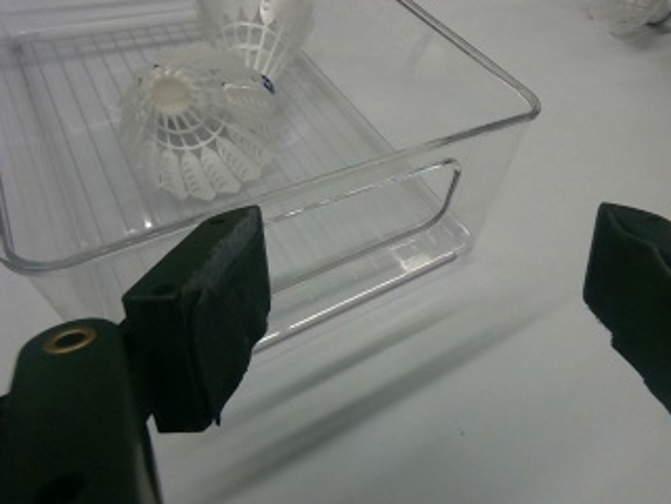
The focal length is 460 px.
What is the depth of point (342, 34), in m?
0.33
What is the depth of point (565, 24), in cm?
40.6
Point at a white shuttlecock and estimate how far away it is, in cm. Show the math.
Position in the image: (258, 28)
Edge pixels: (208, 40), (305, 40)
Size in pixels = 305 - 208 = 97 px
Real size ~ 5.0 cm
Distance from the camera = focal length * real size / size in pixels = 460 * 5.0 / 97 = 23.7 cm
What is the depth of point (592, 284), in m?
0.10
